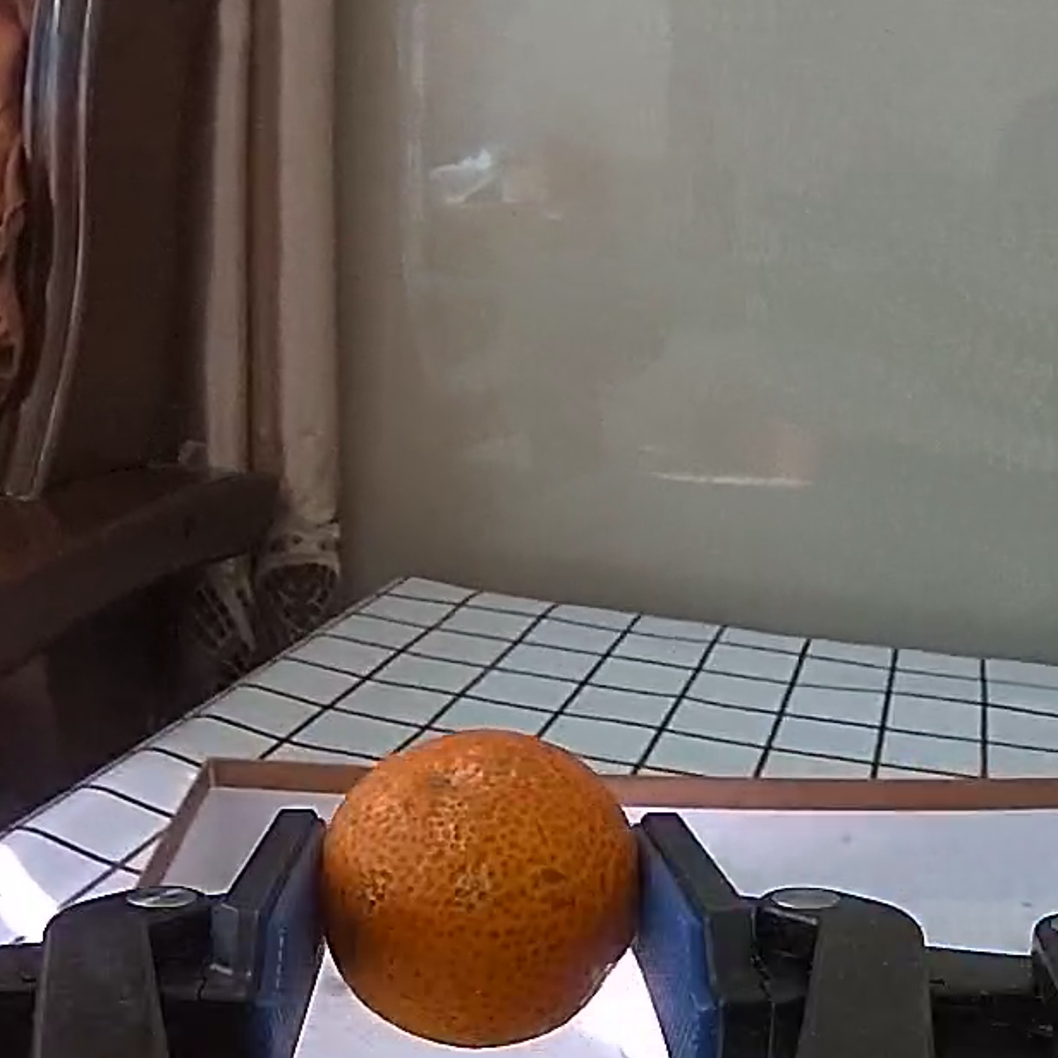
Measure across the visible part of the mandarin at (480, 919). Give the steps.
Actual span ≈ 3.5 cm
Edges: (480, 730), (480, 1048)
Span in pixels = 1048 − 730 = 318 px
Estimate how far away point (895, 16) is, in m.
0.619
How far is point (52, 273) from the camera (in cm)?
62.5
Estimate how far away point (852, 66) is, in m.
0.634
